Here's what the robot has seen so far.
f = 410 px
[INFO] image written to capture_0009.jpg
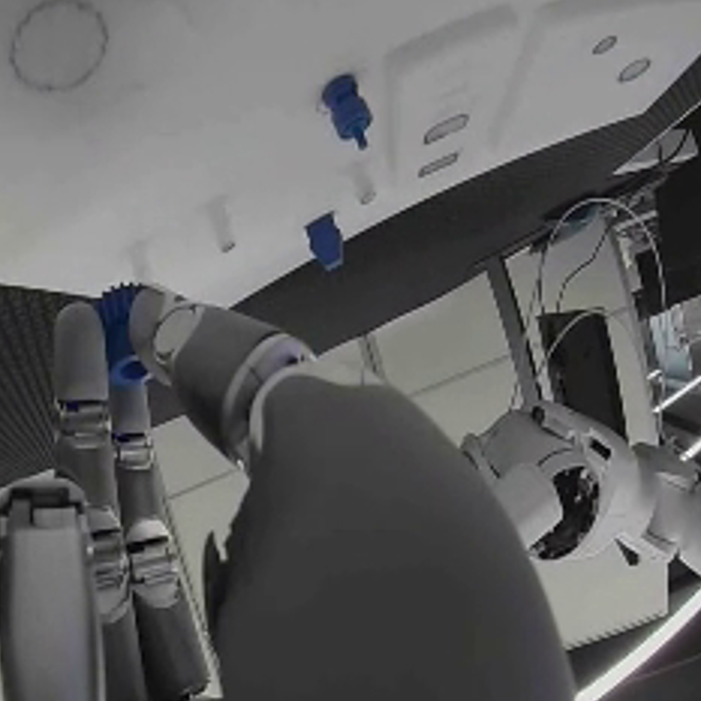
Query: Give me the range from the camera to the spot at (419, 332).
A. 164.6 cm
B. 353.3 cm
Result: A.
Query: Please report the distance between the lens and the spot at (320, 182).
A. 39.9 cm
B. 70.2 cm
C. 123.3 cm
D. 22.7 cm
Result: D.
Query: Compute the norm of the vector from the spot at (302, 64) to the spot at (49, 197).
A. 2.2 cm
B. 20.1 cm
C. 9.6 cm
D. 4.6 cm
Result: C.
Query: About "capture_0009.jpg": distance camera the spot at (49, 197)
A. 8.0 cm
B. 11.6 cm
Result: B.
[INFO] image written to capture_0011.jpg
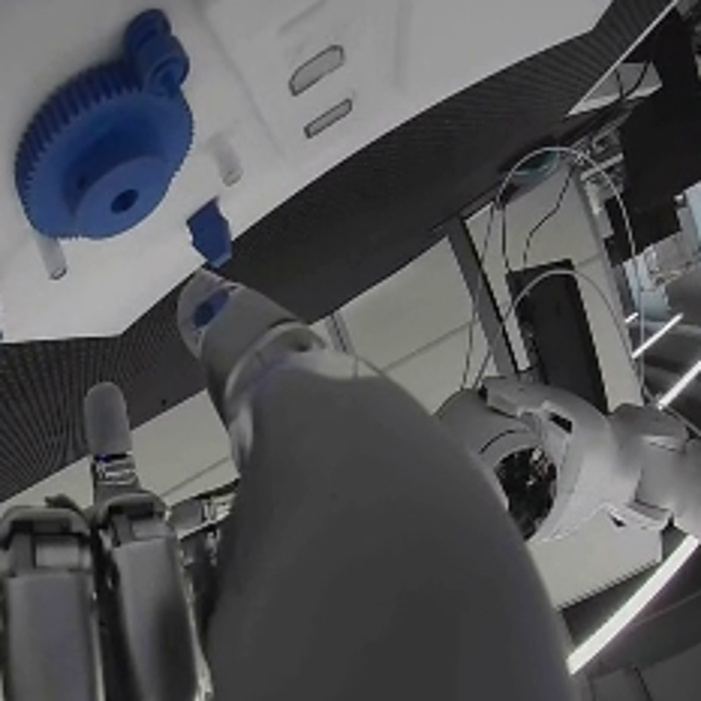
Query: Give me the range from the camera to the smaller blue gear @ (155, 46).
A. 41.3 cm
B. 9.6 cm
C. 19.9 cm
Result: B.
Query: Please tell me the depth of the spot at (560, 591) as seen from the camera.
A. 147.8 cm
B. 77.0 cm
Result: A.
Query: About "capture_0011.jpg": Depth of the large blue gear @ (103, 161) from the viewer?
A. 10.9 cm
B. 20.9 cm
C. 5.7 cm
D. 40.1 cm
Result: A.
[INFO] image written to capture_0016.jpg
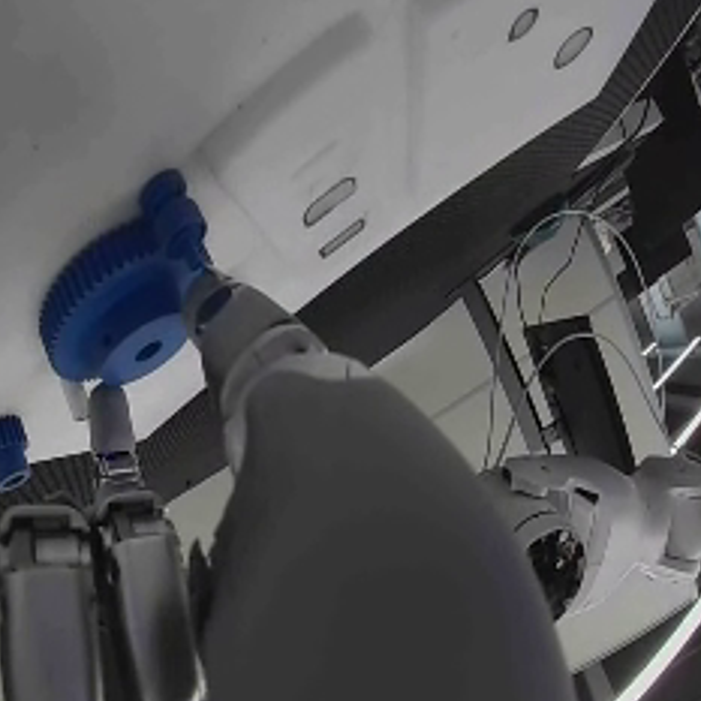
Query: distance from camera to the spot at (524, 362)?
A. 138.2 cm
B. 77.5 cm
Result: A.
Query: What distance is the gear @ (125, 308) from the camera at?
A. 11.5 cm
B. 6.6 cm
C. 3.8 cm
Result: A.
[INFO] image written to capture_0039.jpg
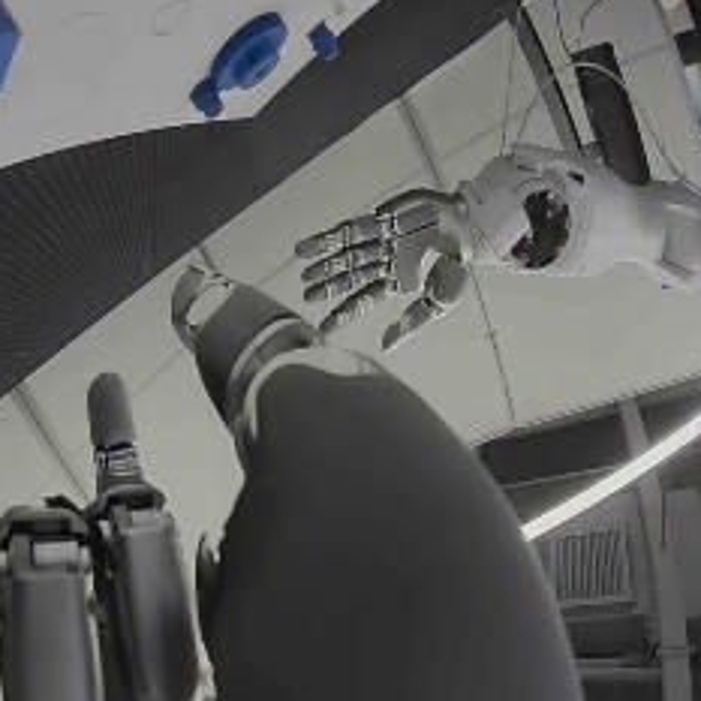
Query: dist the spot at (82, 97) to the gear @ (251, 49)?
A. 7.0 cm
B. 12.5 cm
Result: B.
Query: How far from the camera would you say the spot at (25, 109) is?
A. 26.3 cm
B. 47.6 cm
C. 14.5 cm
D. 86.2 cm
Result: C.
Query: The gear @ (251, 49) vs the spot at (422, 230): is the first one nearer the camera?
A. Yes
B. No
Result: A.
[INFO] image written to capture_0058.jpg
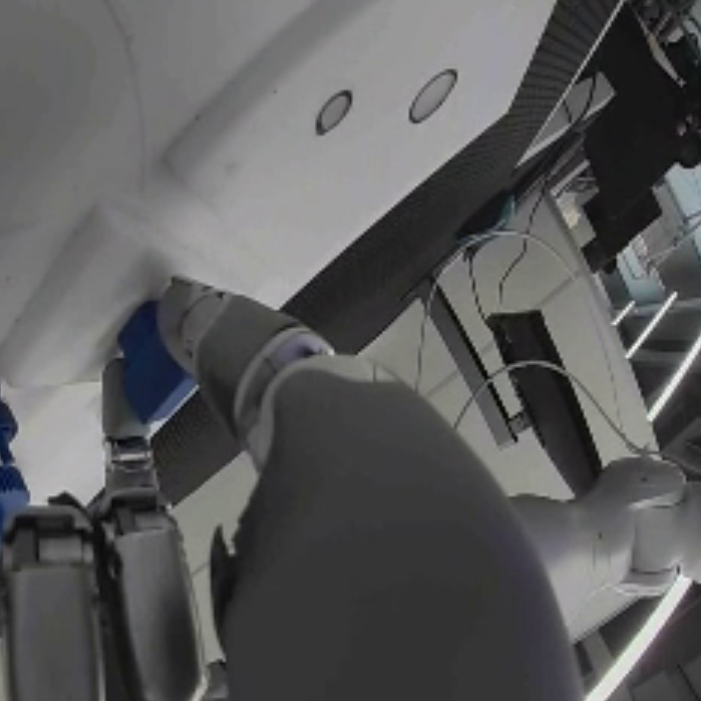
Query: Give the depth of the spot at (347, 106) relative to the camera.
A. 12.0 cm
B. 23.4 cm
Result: A.
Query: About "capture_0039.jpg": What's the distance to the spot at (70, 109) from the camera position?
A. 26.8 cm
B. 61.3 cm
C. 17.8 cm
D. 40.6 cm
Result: C.
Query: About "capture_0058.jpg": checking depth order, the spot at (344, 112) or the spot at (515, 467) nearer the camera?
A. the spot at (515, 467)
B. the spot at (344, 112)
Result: B.
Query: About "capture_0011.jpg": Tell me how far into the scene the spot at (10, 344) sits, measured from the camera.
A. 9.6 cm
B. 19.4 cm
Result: B.
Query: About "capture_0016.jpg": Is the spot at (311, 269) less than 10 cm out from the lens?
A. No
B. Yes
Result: A.
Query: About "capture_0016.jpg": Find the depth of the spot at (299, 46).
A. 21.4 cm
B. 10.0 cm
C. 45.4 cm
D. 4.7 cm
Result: B.
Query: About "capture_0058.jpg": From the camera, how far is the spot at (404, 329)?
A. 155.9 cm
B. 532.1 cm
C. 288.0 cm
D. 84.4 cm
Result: A.
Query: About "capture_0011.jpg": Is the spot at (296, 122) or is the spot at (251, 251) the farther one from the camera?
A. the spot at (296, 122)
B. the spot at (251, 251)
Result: B.
